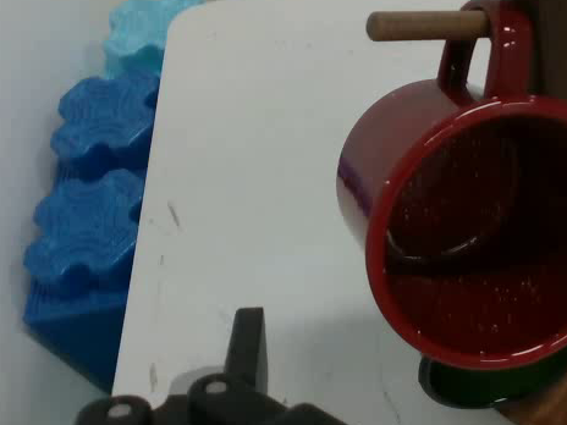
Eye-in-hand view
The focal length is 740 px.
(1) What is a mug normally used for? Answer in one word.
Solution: Drinking
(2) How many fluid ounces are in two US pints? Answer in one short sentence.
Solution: There are 32 US fluid ounces in two US pints.
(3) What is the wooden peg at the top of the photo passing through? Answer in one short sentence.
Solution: The wooden peg passes through the handle of a mug.
(4) in the picture how much farther away the red mug seen at (x=488, y=230) is than pixel (x=380, y=280)
No need to be exact.
Solution: roughly 9 centimeters
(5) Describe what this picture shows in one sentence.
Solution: A red mug hangs by its handle on a wooden peg above a white surface, with blue ridged objects along the left and black gripper parts at the bottom.
